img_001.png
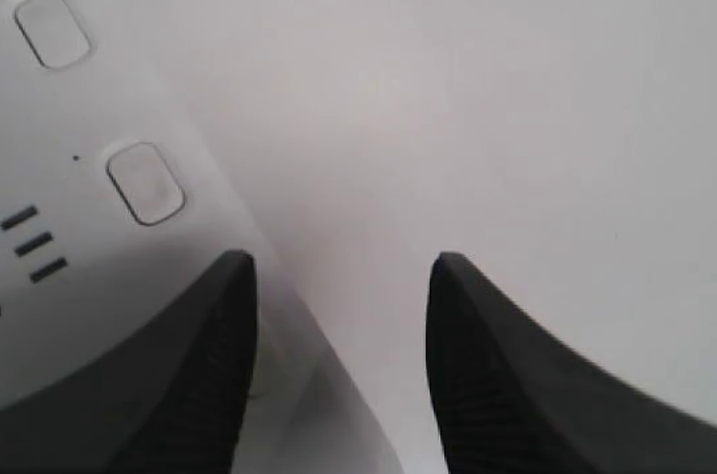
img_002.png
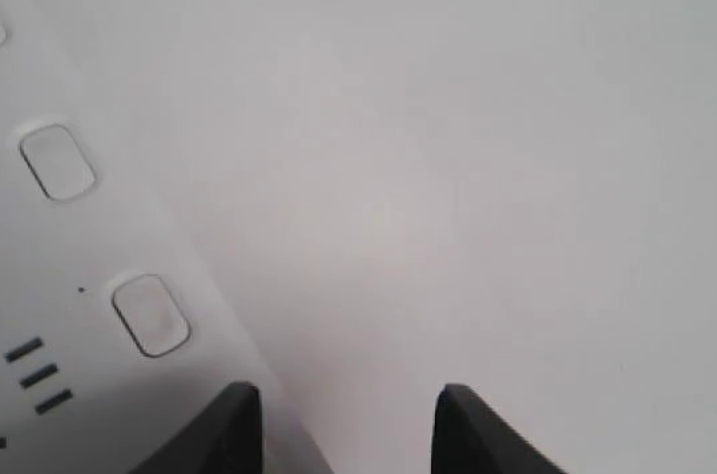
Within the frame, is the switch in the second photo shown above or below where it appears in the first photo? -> Below
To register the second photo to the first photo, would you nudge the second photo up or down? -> Up
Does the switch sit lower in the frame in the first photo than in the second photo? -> No
